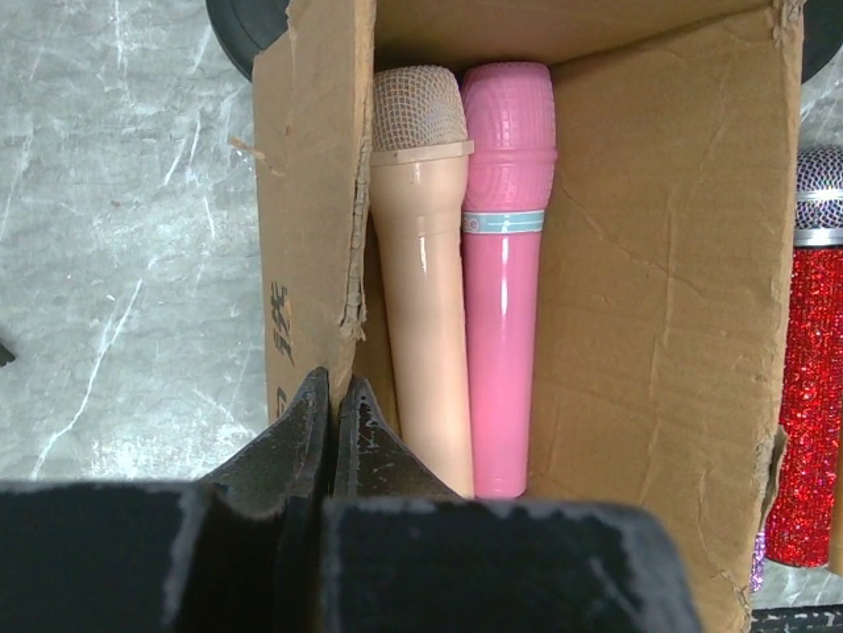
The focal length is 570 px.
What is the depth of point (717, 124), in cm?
19.1
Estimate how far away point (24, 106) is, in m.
0.268
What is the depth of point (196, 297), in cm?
29.0
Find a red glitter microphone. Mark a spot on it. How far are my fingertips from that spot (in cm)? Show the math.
Where the fingertips would meet: pixel (343, 387), depth ≈ 14.9 cm
Red glitter microphone: pixel (835, 183), depth ≈ 28.5 cm
Forward = object depth − fingertip depth = 28.5 − 14.9 = 13.6 cm
Right of the fingertips ≈ 24.4 cm
Down from the fingertips ≈ -8.6 cm
Distance = √(forward² + right² + down²) = √(13.6² + 24.4² + (-8.6)²) = 29.2 cm
